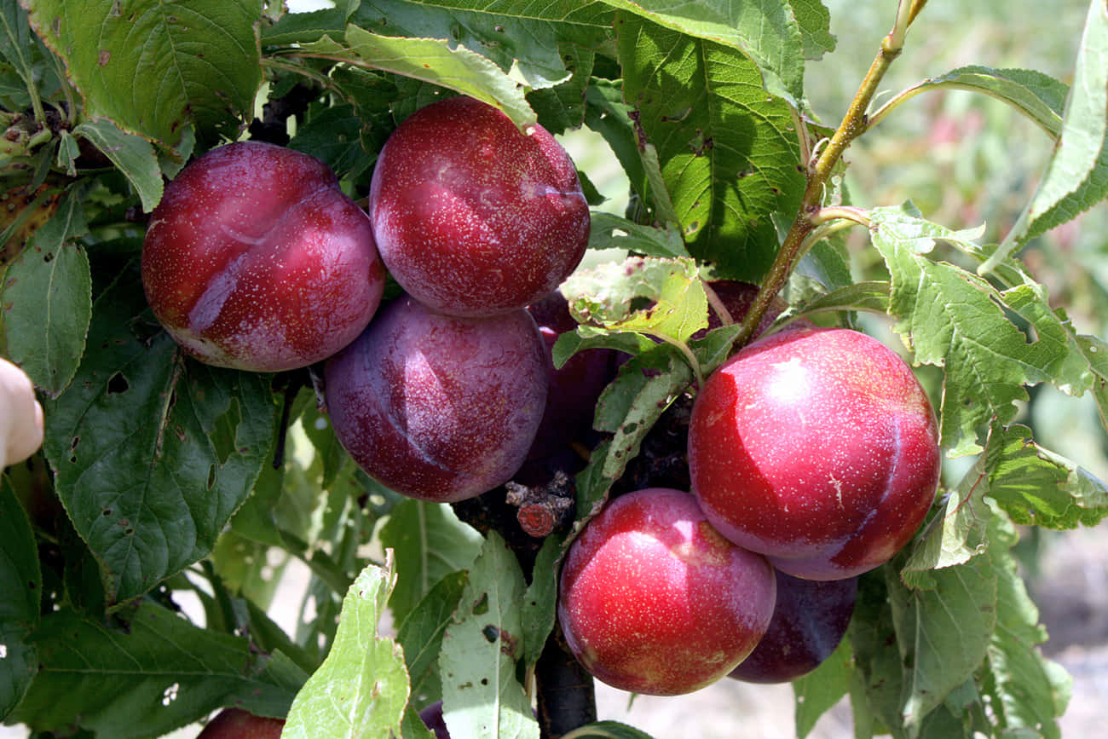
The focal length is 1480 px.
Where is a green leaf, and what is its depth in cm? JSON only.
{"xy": [153, 446], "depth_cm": 37.5}
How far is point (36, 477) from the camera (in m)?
0.43
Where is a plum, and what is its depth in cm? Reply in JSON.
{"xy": [815, 451], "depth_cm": 34.7}
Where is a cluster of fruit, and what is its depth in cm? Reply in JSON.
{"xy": [491, 374], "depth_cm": 37.1}
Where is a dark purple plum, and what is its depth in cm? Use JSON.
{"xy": [259, 259], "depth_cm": 35.3}
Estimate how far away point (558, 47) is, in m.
0.37
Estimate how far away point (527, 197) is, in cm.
35.1
